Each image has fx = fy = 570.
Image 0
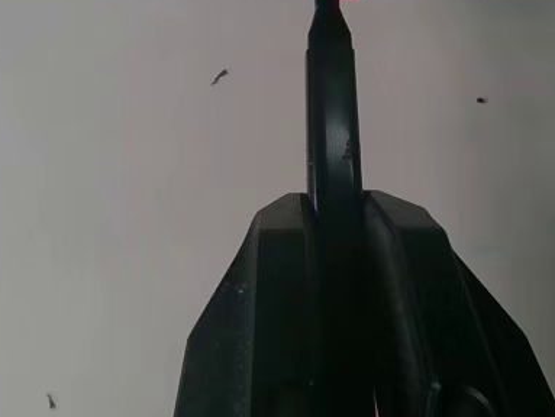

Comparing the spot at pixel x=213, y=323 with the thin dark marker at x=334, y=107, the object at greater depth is the thin dark marker at x=334, y=107.
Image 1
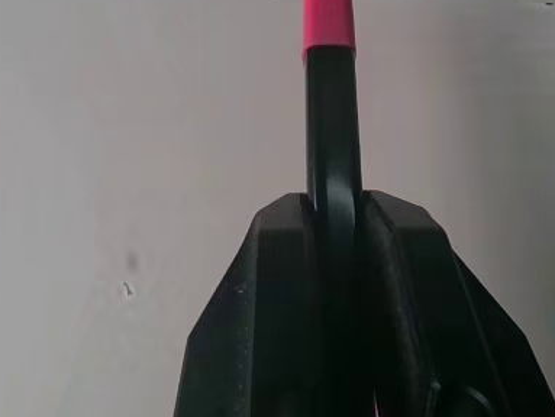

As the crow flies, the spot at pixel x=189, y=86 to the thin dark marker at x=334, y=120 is 76 mm.
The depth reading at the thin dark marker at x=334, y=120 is 95 mm.
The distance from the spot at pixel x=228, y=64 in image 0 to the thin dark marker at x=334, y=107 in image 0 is 79 mm.
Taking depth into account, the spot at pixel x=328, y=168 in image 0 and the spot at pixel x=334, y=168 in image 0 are 1 mm apart.
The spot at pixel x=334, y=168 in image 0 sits 91 mm from the camera.
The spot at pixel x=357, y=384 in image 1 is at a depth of 78 mm.
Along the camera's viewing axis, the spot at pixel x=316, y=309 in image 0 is 66 mm out.
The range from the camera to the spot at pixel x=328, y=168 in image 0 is 91 mm.
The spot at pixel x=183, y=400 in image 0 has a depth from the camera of 63 mm.
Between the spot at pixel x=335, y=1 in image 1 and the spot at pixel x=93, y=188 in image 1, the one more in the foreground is the spot at pixel x=335, y=1 in image 1.
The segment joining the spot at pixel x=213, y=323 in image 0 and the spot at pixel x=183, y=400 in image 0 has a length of 9 mm.
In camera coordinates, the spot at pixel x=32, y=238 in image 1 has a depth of 153 mm.
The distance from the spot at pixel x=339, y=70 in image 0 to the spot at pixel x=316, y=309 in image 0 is 48 mm.
